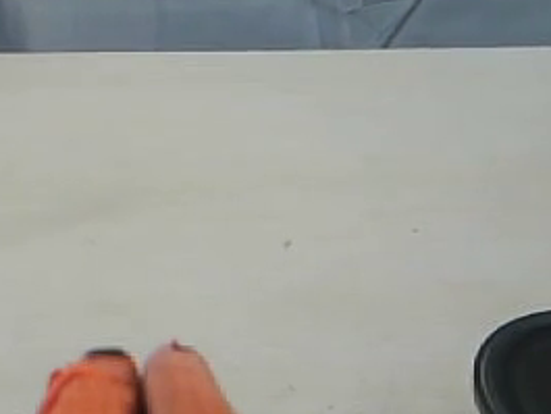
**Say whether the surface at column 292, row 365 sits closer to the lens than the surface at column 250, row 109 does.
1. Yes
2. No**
1

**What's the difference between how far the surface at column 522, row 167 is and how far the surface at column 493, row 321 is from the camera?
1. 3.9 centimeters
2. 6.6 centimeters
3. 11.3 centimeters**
3

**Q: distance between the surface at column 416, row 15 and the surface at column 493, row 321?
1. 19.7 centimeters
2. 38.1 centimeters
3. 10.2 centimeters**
2

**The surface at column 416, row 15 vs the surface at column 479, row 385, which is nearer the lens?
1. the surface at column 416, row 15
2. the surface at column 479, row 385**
2

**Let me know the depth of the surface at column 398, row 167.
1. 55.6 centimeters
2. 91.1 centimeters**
1

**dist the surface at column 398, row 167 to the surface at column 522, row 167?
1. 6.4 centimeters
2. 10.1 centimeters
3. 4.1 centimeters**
1

